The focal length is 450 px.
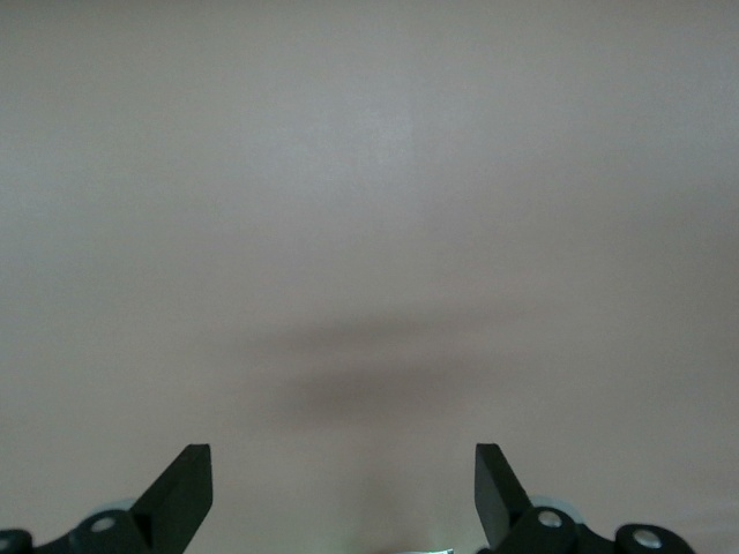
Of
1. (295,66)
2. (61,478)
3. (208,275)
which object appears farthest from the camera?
(61,478)

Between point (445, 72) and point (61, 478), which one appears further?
point (61, 478)

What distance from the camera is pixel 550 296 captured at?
62.8 centimetres

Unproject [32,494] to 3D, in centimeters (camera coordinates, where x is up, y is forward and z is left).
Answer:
(-32.2, 67.3, 51.5)

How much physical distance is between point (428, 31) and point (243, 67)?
24.4 cm

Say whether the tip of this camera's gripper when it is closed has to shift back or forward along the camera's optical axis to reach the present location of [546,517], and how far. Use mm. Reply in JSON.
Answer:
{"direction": "back", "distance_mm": 61}

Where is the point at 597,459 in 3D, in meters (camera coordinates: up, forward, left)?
(-0.267, 0.667, -0.337)

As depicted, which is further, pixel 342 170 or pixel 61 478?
pixel 61 478

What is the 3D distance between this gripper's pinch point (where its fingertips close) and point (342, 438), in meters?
0.526

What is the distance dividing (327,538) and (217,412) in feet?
0.855

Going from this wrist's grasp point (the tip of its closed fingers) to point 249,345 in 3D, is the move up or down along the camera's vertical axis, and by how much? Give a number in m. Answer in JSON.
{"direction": "down", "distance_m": 0.029}

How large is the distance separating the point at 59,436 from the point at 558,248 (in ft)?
2.540

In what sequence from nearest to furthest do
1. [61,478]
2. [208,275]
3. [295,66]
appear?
[295,66]
[208,275]
[61,478]

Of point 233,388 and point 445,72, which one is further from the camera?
point 233,388

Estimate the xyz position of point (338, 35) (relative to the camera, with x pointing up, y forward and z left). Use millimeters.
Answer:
(316, 569, 44)

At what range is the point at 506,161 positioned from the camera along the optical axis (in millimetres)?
597

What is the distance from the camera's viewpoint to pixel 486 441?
2.173ft

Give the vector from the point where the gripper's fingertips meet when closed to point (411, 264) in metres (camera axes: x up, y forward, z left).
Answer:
(0.086, 0.456, -0.064)

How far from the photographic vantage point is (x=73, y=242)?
2.009 feet

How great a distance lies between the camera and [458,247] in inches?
24.27

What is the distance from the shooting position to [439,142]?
1.945ft

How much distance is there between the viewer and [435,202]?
606 millimetres

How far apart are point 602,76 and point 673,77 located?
0.094 metres

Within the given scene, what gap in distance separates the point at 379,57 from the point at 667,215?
0.445 m

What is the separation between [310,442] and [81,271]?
1.328 feet

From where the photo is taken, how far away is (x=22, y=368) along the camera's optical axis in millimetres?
641

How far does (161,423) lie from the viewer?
0.656 m
